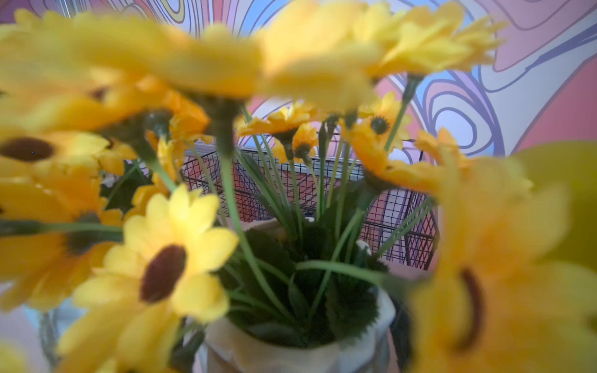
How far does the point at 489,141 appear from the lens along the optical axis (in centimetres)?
31.4

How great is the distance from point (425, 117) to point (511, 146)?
12.2 centimetres

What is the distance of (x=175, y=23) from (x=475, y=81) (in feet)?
1.85

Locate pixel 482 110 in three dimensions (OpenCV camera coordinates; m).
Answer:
(0.285, -0.105, 0.307)

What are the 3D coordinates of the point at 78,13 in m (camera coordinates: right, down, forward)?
(-0.527, -0.404, 0.521)

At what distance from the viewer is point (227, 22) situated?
0.41 m

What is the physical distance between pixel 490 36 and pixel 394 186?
0.190 ft

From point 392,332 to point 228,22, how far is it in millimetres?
508

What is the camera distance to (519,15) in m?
0.28

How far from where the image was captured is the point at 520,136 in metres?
0.30

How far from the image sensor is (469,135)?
1.052 feet

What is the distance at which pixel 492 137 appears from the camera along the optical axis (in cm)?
31.1

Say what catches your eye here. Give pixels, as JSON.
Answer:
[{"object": "wire basket", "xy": [287, 181]}, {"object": "end pot", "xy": [257, 356]}]

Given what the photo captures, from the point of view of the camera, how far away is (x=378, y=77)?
0.07 m

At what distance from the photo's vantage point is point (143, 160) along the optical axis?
7.4 centimetres
